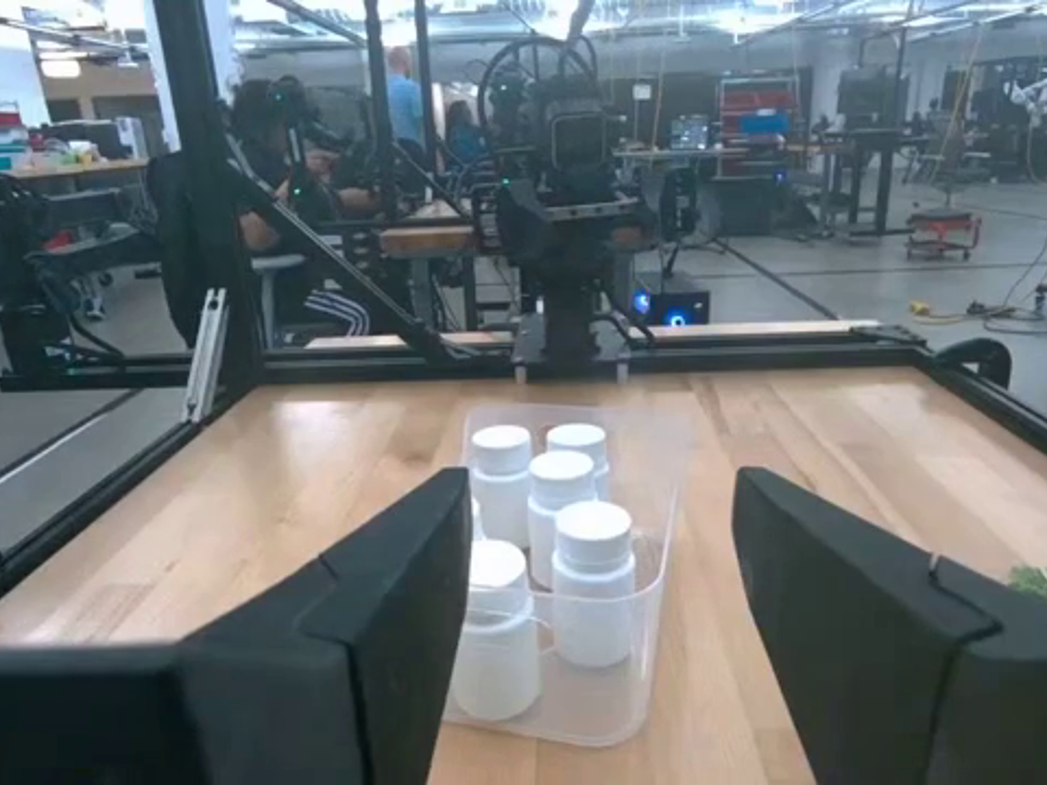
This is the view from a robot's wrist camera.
Could you tell me whether the bottle at pixel (592, 563) would fit into a gap 6 centimetres wide?
Yes.
Sanity check: how long is the bottle at pixel (592, 563) really, in centimetres? Use a full sentence.
The longest side of the bottle at pixel (592, 563) is approximately 7 centimetres.
What's the camera depth reading for the bottle at pixel (592, 563), in centimetres? Use a full sentence.
The distance from the camera to the bottle at pixel (592, 563) is 32 centimetres.
